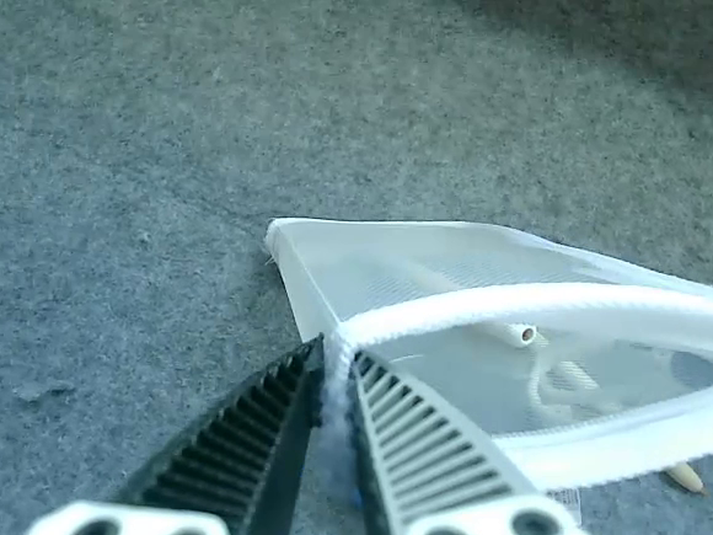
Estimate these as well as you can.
nearer to lens (pixel (171, 344) / pixel (567, 95)):
pixel (171, 344)
pixel (348, 348)/pixel (572, 101) farther from lens:
pixel (572, 101)
direct distance pixel (171, 344)–pixel (572, 101):
286 mm
depth of pixel (551, 145):
349 mm
